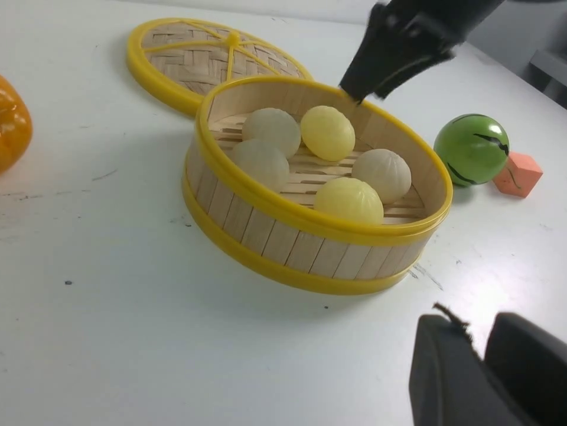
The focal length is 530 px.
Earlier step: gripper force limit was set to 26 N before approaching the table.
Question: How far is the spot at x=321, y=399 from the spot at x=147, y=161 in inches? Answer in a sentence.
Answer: Between the spot at x=321, y=399 and the spot at x=147, y=161, the distance is 9.7 inches.

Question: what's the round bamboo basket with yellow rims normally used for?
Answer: It's used for steaming food such as buns or dumplings.

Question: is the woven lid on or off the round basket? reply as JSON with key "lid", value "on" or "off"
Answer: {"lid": "off"}

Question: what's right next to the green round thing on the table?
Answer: a small orange block

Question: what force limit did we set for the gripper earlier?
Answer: 26 N

